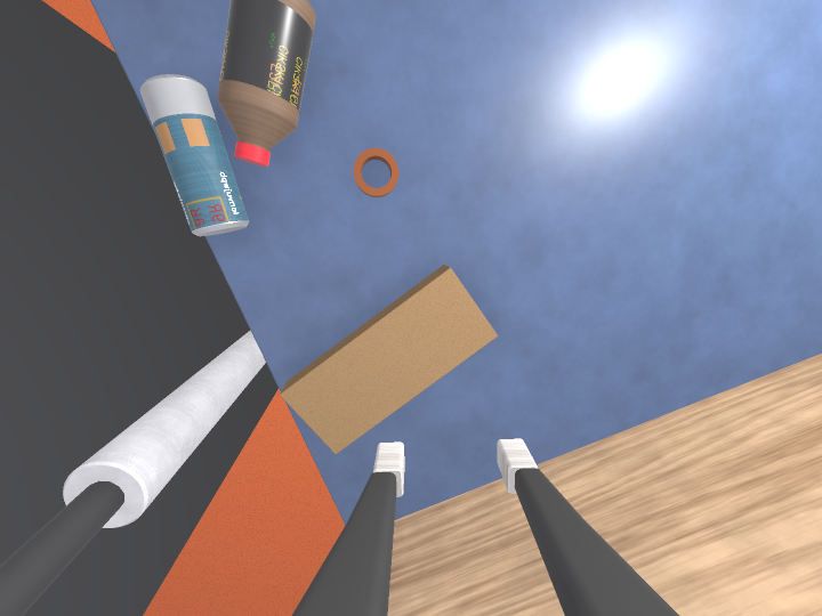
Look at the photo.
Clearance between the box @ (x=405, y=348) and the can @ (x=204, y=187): 0.159 metres
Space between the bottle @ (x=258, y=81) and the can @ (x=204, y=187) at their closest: 0.011 metres
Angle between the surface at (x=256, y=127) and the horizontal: 41 deg
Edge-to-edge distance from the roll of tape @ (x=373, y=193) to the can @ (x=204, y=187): 0.115 metres
